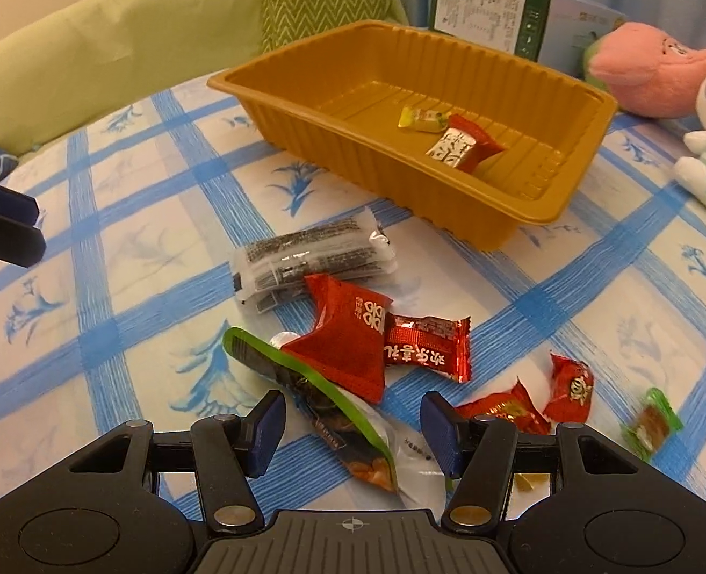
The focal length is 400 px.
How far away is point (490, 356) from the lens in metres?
0.193

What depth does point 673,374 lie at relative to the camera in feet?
0.584

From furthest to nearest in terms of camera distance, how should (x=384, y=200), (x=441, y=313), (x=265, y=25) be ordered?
(x=265, y=25), (x=384, y=200), (x=441, y=313)

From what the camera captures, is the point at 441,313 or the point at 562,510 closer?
the point at 562,510

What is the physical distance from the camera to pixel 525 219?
167 millimetres

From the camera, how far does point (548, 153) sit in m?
0.305

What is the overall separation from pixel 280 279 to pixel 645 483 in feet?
0.578

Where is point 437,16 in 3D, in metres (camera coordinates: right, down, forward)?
(0.125, -0.406, 0.495)

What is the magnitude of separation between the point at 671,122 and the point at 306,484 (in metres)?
0.648

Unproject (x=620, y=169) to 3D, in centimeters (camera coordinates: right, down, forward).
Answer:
(25.1, -11.3, 30.7)

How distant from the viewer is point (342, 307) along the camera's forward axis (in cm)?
17.4

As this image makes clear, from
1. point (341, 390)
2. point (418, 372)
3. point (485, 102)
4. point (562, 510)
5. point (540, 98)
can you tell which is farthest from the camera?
point (485, 102)

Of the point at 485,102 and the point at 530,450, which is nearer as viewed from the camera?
the point at 530,450

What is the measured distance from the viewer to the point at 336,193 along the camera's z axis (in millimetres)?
274

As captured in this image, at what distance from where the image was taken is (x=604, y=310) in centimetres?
20.9

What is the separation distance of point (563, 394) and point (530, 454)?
0.320ft

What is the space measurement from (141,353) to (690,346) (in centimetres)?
33.1

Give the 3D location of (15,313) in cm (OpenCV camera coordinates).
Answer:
(-23.8, 1.6, 20.9)

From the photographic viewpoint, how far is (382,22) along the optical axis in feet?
1.177

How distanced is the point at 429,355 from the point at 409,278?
59 millimetres

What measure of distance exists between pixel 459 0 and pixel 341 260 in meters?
0.481

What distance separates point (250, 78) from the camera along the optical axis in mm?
294
